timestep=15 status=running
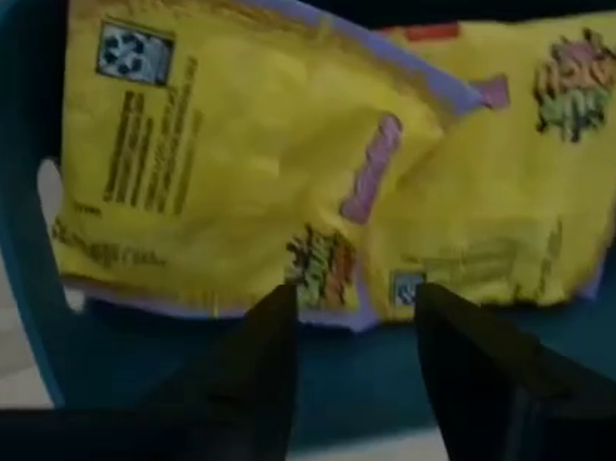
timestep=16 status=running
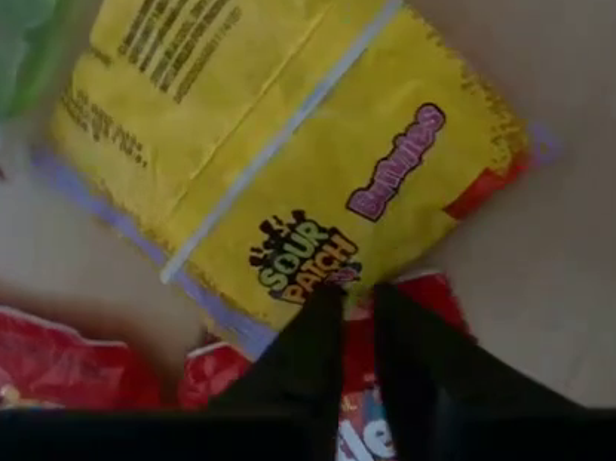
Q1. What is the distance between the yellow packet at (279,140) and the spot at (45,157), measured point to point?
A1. Roughly 0.057 meters

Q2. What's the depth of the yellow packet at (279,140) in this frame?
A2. Roughly 0.088 meters

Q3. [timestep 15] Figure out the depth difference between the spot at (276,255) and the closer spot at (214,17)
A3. Roughly 0.023 meters

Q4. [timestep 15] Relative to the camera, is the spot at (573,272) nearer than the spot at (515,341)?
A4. No

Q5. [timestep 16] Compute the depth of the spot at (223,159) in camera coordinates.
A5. Roughly 0.091 meters

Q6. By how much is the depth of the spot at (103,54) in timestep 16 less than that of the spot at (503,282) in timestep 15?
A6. 0.032 meters

